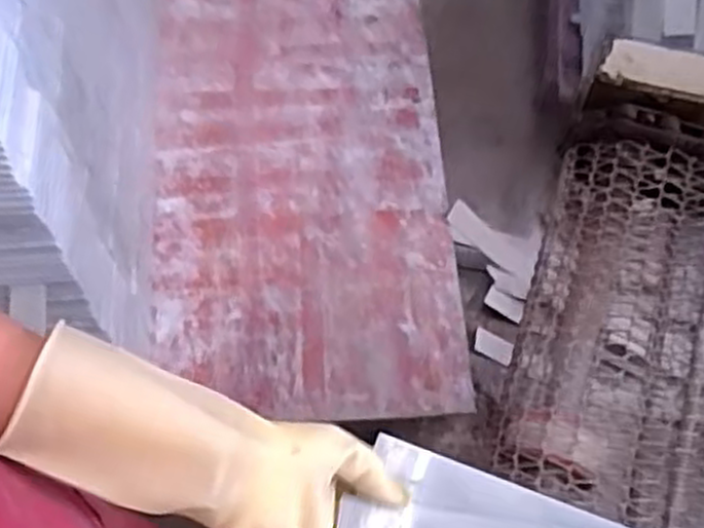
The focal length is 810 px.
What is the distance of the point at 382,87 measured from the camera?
4.742 feet

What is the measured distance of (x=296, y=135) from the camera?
4.460ft

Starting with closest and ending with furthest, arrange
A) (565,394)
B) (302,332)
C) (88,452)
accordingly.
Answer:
(88,452), (565,394), (302,332)

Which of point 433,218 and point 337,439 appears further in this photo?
point 433,218

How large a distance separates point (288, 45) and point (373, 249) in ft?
1.475

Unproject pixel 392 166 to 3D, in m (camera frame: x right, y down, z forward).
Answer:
(0.062, -0.160, 1.366)

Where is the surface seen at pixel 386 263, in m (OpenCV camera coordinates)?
(0.051, 0.001, 1.282)

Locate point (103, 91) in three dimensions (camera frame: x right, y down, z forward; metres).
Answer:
(-0.319, -0.218, 1.013)

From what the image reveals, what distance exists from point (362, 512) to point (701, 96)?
17.00 inches

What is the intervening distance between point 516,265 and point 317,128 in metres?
0.430

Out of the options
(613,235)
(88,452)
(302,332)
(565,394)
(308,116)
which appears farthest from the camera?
(308,116)

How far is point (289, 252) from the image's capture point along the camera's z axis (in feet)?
4.193

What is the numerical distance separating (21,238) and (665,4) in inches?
39.85

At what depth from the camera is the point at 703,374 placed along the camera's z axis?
1.899ft

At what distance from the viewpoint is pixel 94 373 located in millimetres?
412

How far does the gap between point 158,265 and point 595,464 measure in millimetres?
829

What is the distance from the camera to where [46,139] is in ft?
2.539

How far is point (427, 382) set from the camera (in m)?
1.197

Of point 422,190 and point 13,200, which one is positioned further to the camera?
point 422,190

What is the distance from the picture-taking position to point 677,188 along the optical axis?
2.148ft

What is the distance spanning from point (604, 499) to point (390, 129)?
37.00 inches

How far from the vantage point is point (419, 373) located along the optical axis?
1205 mm
